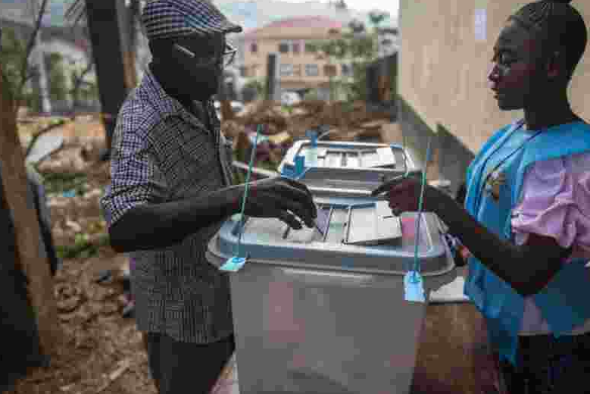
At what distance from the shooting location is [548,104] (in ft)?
4.12

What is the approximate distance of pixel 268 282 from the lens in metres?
1.14

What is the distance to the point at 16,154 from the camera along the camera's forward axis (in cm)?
296

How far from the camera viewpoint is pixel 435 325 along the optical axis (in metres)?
1.72

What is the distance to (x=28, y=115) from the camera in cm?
1082

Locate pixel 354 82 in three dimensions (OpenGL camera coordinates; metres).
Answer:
(1.50, 2.91, -12.95)

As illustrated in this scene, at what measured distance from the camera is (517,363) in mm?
1394

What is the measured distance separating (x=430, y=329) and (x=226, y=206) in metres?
0.88

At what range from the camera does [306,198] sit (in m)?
1.18

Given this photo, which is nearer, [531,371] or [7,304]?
[531,371]

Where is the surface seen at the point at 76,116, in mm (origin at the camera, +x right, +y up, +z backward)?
(-1693, 629, -4073)

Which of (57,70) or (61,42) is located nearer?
(57,70)

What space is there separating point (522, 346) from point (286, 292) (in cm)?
70

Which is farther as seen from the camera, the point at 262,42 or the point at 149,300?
the point at 262,42

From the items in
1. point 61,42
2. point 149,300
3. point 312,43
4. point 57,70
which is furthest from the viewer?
point 61,42

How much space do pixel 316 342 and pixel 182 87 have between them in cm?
83

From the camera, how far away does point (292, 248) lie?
3.66 ft

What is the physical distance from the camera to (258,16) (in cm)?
5891

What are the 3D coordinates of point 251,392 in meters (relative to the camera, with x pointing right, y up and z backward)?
(-0.11, -0.49, -1.30)

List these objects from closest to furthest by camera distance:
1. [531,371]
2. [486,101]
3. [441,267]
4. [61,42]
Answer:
[441,267] → [531,371] → [486,101] → [61,42]

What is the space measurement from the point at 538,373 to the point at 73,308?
3.53 metres

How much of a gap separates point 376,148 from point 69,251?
391cm

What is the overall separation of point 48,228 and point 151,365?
77.9 inches
